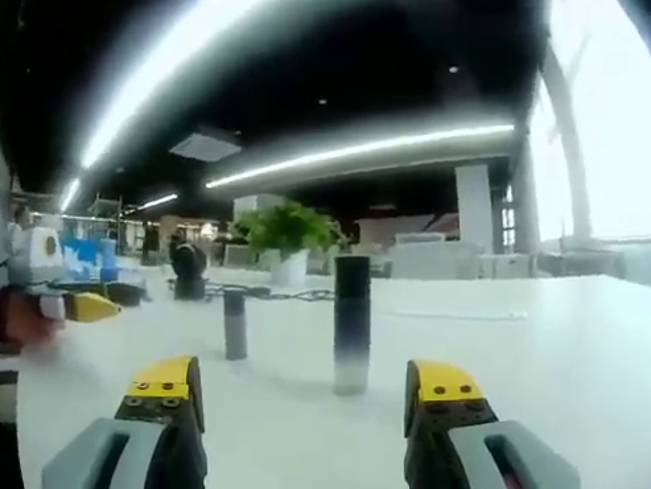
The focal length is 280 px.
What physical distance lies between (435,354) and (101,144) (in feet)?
15.752

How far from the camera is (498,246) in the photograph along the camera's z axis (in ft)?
15.162

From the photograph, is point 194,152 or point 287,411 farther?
point 194,152

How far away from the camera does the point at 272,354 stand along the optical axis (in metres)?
0.316

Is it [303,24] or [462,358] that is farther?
[303,24]

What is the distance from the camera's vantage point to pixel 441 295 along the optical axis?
2.334ft

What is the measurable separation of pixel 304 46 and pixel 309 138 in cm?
176.8

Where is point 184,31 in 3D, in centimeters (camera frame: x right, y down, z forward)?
(-117.7, -178.9, 161.4)

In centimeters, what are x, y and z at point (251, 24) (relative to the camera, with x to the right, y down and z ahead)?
(-58.9, -179.8, 170.8)

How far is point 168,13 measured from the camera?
1.367m

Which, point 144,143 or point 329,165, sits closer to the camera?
point 144,143

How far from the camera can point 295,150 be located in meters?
4.146

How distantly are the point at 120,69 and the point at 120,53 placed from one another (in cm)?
24.6

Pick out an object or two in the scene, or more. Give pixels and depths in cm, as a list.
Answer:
- cosmetic bottle [350,324]: 22.3 cm

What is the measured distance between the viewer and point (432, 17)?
5.328 feet

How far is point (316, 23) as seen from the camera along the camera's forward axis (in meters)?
1.766

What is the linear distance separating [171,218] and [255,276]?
4327 mm

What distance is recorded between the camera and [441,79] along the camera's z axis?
2.466 metres
